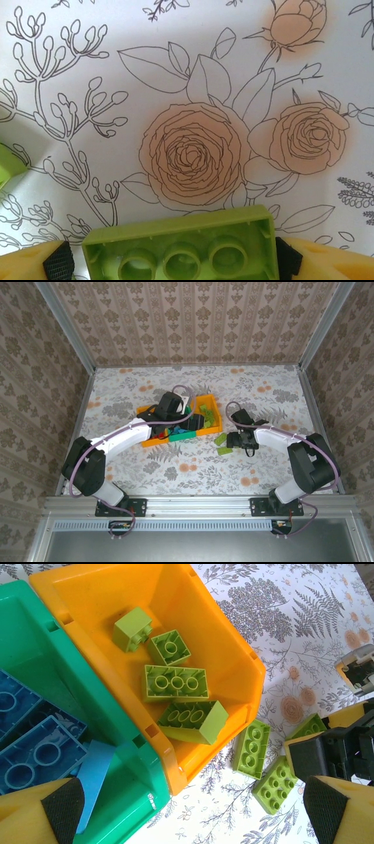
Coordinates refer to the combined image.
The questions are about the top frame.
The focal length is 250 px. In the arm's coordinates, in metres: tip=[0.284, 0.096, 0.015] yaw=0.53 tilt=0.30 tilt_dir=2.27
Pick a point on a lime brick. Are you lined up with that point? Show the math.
Lime brick: pixel (180, 261)
Where the gripper would land: (172, 250)
Offset right in the image ≈ 0.003 m
Offset up in the image ≈ -0.003 m
Image right, in the arm's axes = (cos(yaw), sin(yaw)) = (cos(0.53), sin(0.53)) = (0.863, 0.506)
Image up, in the arm's axes = (-sin(yaw), cos(yaw)) = (-0.506, 0.863)
Move = offset right × image right + offset up × image up = 0.003 × (0.863, 0.506) + (-0.003) × (-0.506, 0.863) = (0.004, -0.001) m
Target = tip + move = (0.284, 0.096) + (0.004, -0.001) = (0.288, 0.095) m
Length of the move = √(0.004² + (-0.001)²) = 0.004 m
Lined up (within 0.02 m)? 0.004 < 0.02, so yes
